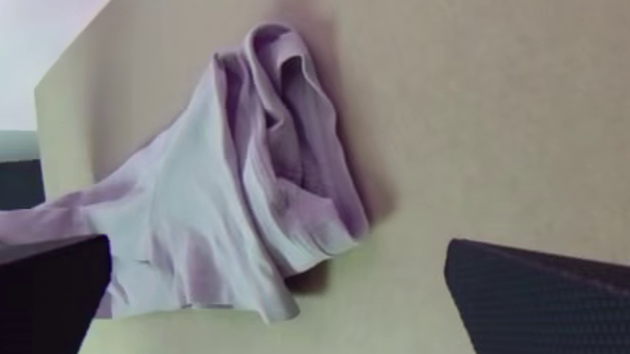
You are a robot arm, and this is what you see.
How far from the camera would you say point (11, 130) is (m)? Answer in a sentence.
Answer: The range from the camera to point (11, 130) is 1.216 metres.
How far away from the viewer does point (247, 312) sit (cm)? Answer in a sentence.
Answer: The distance between the lens and point (247, 312) is 42.4 centimetres.
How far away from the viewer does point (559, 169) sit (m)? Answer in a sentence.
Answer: The distance from the camera to point (559, 169) is 0.228 metres.
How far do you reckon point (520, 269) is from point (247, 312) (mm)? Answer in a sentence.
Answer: Going straight from point (520, 269) to point (247, 312) covers 365 millimetres.
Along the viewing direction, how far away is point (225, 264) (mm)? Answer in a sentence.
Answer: In this image, the depth of point (225, 264) is roughly 413 millimetres.
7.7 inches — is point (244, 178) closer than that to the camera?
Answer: No
